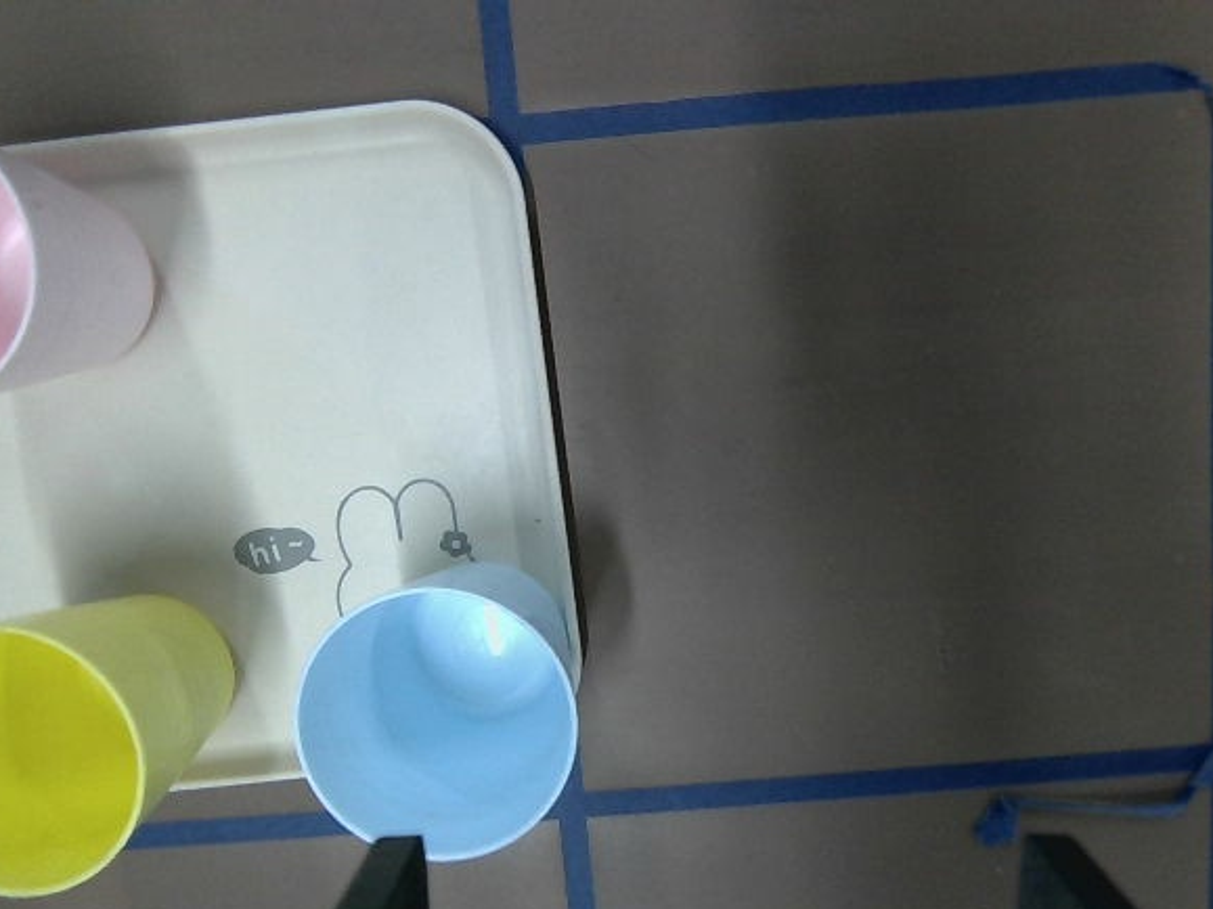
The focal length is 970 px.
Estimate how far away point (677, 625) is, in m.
0.34
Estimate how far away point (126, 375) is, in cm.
32.6
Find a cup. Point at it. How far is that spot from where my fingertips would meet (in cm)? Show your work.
Where the fingertips would meet: at (732, 854), depth ≈ 16.0 cm
Cup: at (137, 713), depth ≈ 26.2 cm
Forward = object depth − fingertip depth = 26.2 − 16.0 = 10.2 cm
Right of the fingertips ≈ -15.4 cm
Down from the fingertips ≈ -0.1 cm
Distance = √(forward² + right² + down²) = √(10.2² + (-15.4)² + (-0.1)²) = 18.5 cm
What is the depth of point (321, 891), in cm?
35.9
